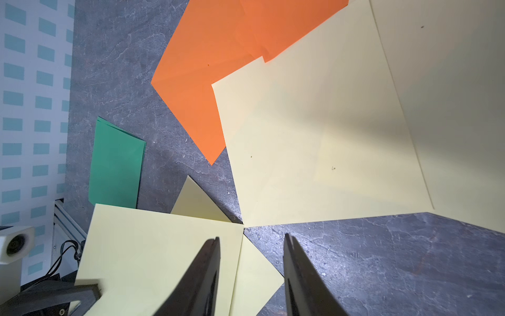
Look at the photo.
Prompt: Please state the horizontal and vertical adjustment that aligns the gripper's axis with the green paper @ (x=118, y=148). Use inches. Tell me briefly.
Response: Move 10.9 in left and 2.7 in down.

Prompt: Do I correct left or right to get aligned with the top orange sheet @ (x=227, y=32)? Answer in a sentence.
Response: In the photo, the top orange sheet @ (x=227, y=32) is found to the left of the gripper.

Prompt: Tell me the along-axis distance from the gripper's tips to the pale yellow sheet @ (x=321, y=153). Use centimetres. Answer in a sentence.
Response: In the pointing direction, the distance still to close between the jaws and the pale yellow sheet @ (x=321, y=153) is 10.8 cm.

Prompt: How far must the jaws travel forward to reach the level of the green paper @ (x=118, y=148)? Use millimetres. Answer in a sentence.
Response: The along-axis distance from the fingertips to the green paper @ (x=118, y=148) works out to 271 mm.

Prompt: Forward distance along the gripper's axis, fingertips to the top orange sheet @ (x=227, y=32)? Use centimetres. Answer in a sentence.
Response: In the pointing direction, the distance still to close between the jaws and the top orange sheet @ (x=227, y=32) is 22.1 cm.

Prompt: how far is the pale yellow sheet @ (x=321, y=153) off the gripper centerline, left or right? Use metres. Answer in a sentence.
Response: Lining my fingers up with the pale yellow sheet @ (x=321, y=153) takes a sideways move of 0.077 m right.

